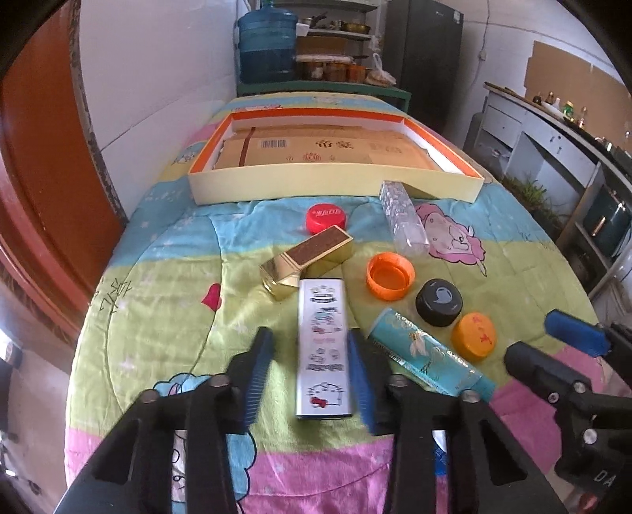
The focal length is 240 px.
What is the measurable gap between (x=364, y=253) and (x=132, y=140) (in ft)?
0.88

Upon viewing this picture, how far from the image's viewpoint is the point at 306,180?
0.649 ft

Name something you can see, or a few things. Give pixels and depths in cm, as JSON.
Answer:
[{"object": "orange-rimmed tray", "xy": [336, 183], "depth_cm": 20.3}, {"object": "white cartoon-cat tin", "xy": [324, 351], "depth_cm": 11.4}, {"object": "teal tube", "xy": [427, 351], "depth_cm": 11.1}]

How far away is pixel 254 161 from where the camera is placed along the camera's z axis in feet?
0.82

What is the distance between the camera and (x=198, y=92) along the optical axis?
14.37 inches

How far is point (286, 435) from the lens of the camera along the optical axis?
0.309ft

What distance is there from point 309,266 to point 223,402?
9.1cm

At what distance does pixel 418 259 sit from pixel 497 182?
282 mm

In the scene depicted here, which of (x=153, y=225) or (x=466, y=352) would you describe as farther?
(x=153, y=225)

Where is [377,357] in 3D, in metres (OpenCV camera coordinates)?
(0.027, 0.036, 0.094)

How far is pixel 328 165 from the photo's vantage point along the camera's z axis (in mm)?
188

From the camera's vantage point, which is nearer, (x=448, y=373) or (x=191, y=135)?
(x=448, y=373)

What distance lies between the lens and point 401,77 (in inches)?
57.36

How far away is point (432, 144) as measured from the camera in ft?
0.95

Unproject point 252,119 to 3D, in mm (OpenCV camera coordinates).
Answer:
(-95, -245, 334)

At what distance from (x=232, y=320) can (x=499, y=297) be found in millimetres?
190

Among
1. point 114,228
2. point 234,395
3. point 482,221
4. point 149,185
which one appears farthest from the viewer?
point 149,185

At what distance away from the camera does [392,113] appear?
19.93 inches
